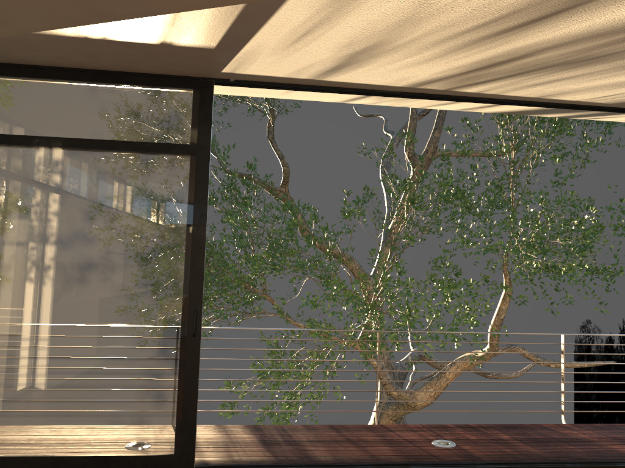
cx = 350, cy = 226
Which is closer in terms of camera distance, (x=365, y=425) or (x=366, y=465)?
(x=366, y=465)

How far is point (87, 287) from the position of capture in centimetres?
333

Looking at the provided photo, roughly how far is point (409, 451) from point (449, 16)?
2965 mm

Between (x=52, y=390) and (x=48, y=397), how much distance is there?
4 cm

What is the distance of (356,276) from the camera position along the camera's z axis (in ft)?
41.8

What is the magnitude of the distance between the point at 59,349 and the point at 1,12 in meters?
1.93

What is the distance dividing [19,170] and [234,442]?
7.61 feet

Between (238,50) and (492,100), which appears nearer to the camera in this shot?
(238,50)

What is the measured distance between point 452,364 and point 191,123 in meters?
9.08

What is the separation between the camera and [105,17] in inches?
90.9

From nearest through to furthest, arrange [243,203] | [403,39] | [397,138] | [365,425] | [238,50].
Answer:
[403,39], [238,50], [365,425], [243,203], [397,138]

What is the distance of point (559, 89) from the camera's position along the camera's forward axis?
10.9 feet

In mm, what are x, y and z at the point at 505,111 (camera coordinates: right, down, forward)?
(1267, -935, 4411)

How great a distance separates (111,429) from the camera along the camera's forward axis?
10.8 feet

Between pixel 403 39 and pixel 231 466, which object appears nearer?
pixel 403 39

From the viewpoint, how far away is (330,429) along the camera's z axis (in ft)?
14.0

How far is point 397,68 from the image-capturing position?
9.72ft

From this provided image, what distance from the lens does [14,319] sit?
3.26 meters

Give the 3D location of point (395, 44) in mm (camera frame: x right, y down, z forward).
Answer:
(206, -832, 2464)

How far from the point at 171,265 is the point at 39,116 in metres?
1.25

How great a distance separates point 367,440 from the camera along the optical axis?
13.2 feet

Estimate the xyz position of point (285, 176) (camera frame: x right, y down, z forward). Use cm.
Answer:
(-136, -105, 1138)

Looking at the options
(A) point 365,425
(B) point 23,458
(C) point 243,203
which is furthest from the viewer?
(C) point 243,203
